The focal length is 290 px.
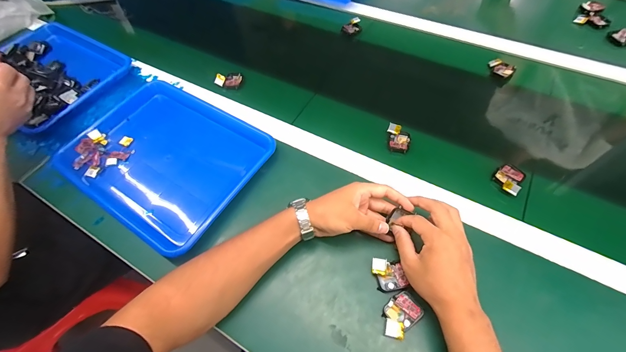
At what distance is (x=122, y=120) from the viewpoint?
0.57m

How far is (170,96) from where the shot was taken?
0.59m

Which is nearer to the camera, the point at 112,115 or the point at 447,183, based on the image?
the point at 447,183

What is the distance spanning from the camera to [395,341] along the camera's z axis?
36.0 cm

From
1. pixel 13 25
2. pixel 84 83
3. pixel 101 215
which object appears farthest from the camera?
pixel 13 25

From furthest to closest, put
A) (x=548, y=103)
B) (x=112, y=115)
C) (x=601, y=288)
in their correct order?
1. (x=548, y=103)
2. (x=112, y=115)
3. (x=601, y=288)

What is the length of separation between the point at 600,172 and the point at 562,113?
0.37m

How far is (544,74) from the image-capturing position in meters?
0.97

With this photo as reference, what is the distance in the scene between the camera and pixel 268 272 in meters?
0.41

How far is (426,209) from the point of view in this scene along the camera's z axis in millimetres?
382

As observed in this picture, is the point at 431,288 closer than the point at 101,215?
Yes

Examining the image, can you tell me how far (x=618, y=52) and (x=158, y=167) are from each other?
36.50 inches

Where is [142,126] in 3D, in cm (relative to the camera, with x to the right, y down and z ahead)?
(-32.3, -9.4, 55.9)

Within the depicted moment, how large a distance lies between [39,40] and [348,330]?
929 mm

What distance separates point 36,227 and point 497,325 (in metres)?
0.84

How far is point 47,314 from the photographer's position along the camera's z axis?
625 millimetres

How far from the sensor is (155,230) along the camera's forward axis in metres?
0.46

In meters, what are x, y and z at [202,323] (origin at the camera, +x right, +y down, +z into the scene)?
(-0.129, 0.172, 0.343)

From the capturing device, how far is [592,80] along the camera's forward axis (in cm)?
89.6

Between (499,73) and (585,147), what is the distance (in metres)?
0.71

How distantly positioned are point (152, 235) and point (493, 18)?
0.87 m

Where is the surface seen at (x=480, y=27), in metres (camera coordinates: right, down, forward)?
(0.400, -0.354, 0.700)

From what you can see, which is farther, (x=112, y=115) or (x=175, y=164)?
(x=112, y=115)
